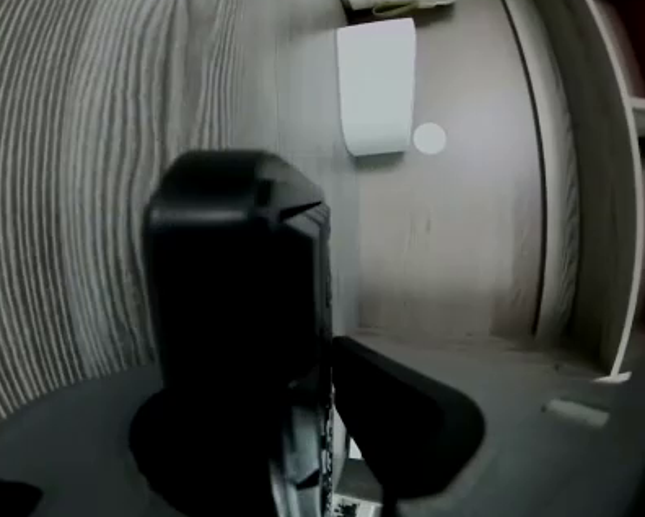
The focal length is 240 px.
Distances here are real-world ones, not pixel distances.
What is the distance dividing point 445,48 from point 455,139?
0.16 m

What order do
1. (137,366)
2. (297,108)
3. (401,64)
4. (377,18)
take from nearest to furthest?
(137,366) → (297,108) → (401,64) → (377,18)

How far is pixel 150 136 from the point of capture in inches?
2.40

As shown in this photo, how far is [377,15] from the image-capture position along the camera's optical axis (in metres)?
0.28

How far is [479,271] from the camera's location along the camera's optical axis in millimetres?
336

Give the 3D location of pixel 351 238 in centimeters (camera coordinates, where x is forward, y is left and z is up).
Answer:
(32.3, -3.8, 2.5)

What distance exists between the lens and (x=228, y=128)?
0.310 ft

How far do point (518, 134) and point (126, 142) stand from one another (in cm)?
43.8

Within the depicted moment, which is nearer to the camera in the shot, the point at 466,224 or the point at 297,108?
the point at 297,108

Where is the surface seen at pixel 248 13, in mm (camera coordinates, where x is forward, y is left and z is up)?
(91, 40, 132)

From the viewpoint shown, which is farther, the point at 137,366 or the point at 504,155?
the point at 504,155

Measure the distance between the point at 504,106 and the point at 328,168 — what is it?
30.3cm

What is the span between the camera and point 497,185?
30.6 centimetres

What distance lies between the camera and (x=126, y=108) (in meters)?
0.05

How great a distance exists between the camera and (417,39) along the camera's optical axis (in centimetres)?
29.4

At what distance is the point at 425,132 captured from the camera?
325 mm

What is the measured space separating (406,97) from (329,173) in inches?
5.31

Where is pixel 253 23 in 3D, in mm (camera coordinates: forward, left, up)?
(97, 38, 130)

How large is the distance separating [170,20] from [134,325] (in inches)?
4.20

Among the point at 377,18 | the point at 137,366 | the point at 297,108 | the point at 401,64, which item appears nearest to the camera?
the point at 137,366

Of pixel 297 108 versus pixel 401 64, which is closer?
pixel 297 108

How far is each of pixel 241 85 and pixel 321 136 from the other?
119 millimetres

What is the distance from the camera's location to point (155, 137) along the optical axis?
63mm
